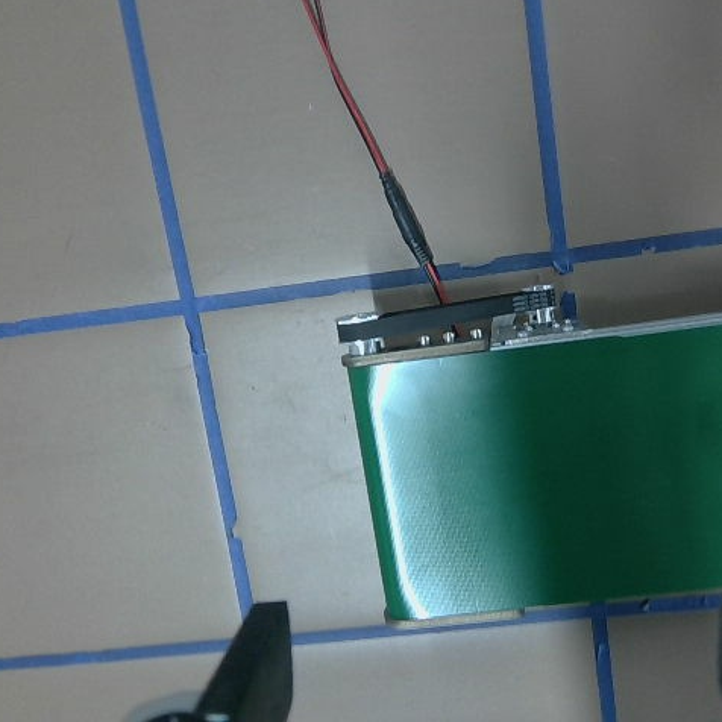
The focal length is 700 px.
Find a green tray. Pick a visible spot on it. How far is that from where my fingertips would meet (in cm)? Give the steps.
Where the fingertips would meet: pixel (498, 613), depth ≈ 16.0 cm
Green tray: pixel (607, 464), depth ≈ 38.6 cm
Ahead = object depth − fingertip depth = 38.6 − 16.0 = 22.6 cm
Right of the fingertips ≈ 7.7 cm
Down from the fingertips ≈ 0.0 cm
Distance = √(ahead² + right² + down²) = √(22.6² + 7.7² + 0.0²) = 23.9 cm
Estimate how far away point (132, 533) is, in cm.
48.7
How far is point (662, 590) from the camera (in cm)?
39.6
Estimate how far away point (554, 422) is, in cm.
38.3
